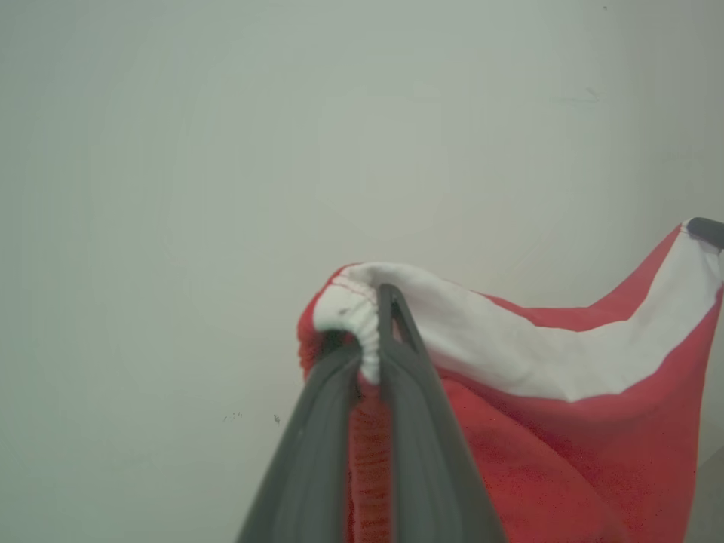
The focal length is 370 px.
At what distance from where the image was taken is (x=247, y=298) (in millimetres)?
297

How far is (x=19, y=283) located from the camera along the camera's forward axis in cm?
25.4

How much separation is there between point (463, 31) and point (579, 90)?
0.222 metres

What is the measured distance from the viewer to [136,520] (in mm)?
277

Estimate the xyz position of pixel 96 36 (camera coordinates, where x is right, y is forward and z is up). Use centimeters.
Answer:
(-22.1, 29.1, 19.6)

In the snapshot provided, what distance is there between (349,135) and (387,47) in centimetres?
12.7

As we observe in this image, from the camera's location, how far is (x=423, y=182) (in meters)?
0.369

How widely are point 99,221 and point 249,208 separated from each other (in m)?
0.105

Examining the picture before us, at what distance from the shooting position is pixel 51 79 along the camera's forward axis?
0.937 ft

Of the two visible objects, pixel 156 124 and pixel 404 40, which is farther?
pixel 404 40

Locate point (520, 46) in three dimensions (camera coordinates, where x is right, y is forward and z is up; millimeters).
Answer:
(211, 471, 298)

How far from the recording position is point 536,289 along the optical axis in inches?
16.33

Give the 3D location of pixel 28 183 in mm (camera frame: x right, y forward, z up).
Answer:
(-267, 284, 70)

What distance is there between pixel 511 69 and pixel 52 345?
56.1 cm

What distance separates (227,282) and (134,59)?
209 millimetres

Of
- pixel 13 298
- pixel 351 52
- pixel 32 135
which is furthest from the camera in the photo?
pixel 351 52

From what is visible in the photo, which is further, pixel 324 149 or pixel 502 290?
pixel 502 290

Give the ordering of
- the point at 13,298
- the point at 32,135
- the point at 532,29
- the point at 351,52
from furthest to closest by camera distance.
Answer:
the point at 532,29 → the point at 351,52 → the point at 32,135 → the point at 13,298

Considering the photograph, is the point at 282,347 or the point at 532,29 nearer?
the point at 282,347

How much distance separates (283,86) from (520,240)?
0.995ft

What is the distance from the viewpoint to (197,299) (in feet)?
0.929

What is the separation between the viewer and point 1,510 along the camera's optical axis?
0.244m

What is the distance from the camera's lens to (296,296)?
1.021ft
